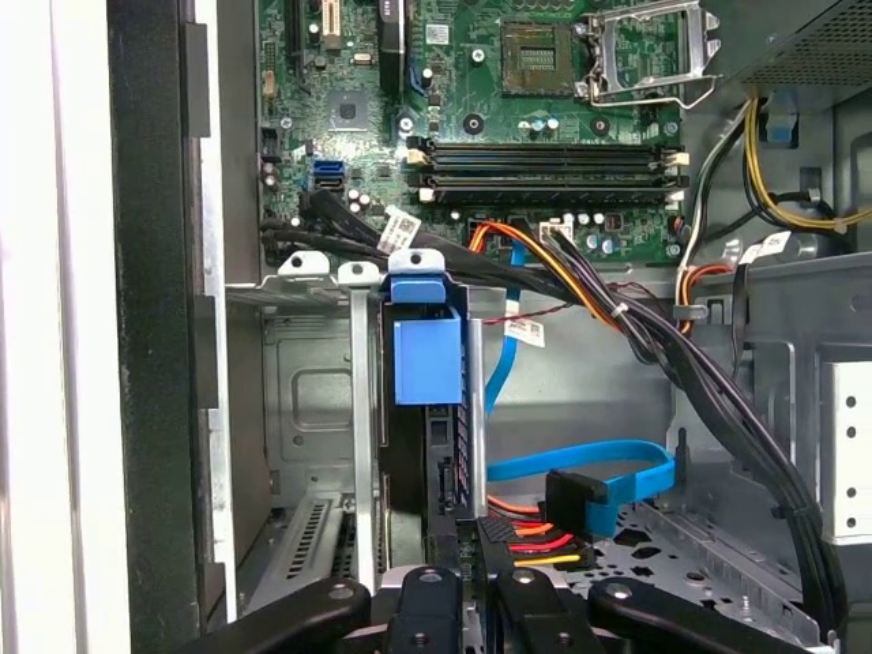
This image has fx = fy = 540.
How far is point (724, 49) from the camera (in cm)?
29.0
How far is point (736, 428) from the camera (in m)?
0.21
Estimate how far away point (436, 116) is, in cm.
30.9
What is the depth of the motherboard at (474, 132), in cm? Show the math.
Real size ≈ 24.4 cm
Edges: (259, 132), (679, 132)
Apparent size = 679 − 259 = 420 px
Depth = focal length × real size ÷ apparent size = 540 × 24.4 ÷ 420 = 31.4 cm
